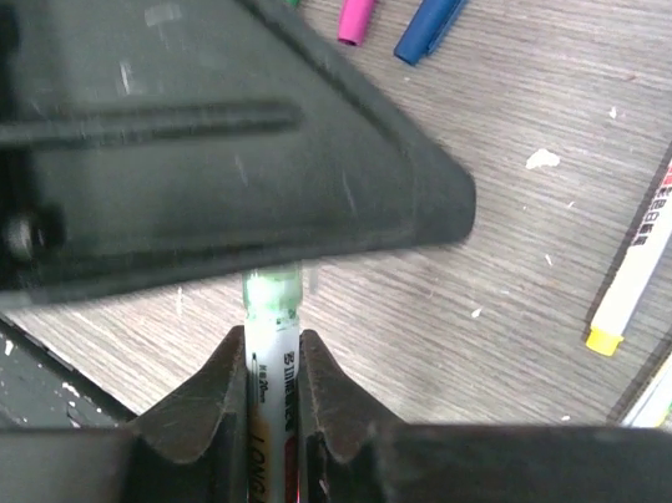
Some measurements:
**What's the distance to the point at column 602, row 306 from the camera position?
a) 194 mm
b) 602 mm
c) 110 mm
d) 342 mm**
a)

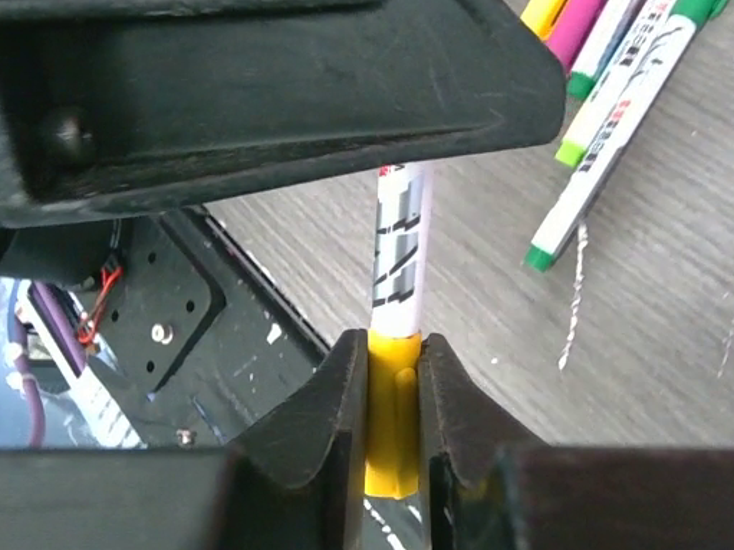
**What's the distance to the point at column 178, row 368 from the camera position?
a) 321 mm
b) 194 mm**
a)

